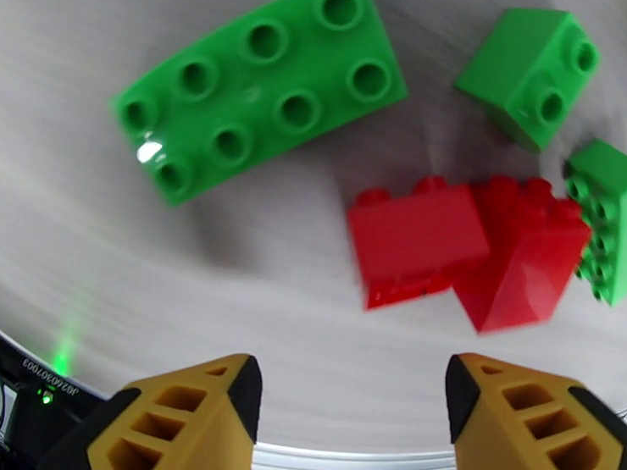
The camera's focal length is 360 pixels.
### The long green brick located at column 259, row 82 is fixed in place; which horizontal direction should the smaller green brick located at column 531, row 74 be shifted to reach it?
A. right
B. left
B. left

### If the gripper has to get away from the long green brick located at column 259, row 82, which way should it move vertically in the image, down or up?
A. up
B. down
B. down

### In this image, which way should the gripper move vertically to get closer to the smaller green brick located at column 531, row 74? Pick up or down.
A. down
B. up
B. up

